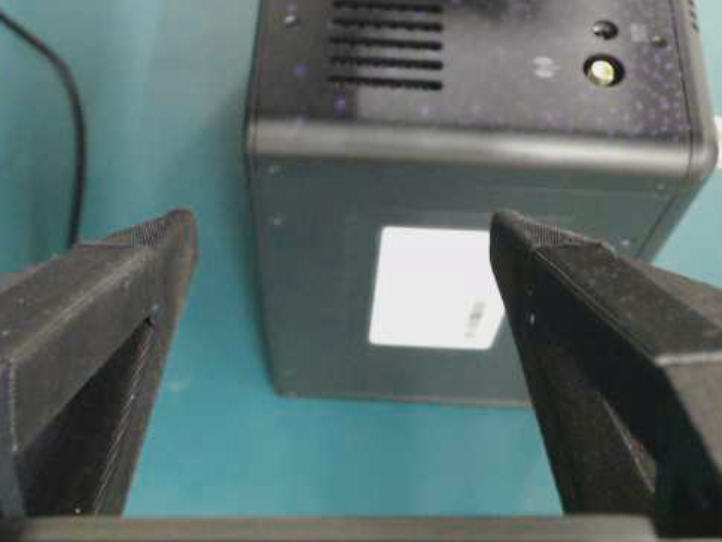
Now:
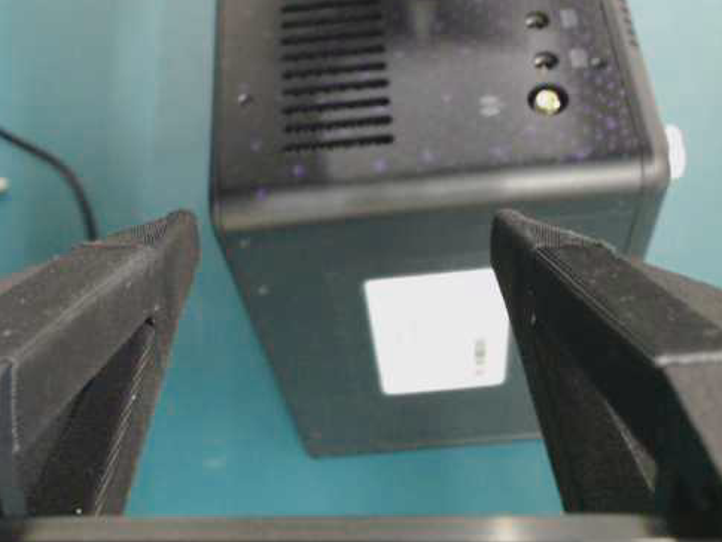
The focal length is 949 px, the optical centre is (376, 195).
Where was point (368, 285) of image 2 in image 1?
[386, 231]
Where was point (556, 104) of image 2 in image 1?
[611, 77]
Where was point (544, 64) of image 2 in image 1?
[603, 33]
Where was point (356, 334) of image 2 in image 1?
[359, 279]
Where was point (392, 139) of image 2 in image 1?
[441, 86]
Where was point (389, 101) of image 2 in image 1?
[441, 47]
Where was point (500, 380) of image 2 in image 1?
[489, 344]
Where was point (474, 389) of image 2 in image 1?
[462, 350]
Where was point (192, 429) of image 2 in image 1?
hidden
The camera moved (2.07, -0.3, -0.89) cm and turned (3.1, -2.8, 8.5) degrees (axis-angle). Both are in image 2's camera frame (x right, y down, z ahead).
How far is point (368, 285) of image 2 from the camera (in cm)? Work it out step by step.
Same point in image 1: (386, 231)
Lens distortion: small
Corrected for the turn = (386, 231) rotated by (-3.1, 2.8, -8.5) degrees = (441, 277)
Parallax in x = 441 - 368 = 73 px
Pixels from centre = 441 - 376 = 65 px
Depth = (focal length × move right - pixels from centre × move ahead) / parallax = (949 × 2.07 - 65 × (-0.89)) / 73 = (1964.43 - (-57.85)) / 73 = 2022.28 / 73 = 27.7 cm
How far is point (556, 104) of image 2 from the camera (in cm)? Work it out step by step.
Same point in image 1: (611, 77)
Lens distortion: small
Corrected for the turn = (611, 77) rotated by (-3.1, 2.8, -8.5) degrees = (643, 90)
Parallax in x = 643 - 556 = 87 px
Pixels from centre = 643 - 376 = 267 px
Depth = (focal length × move right - pixels from centre × move ahead) / parallax = (949 × 2.07 - 267 × (-0.89)) / 87 = (1964.43 - (-237.63)) / 87 = 2202.06 / 87 = 25.3 cm
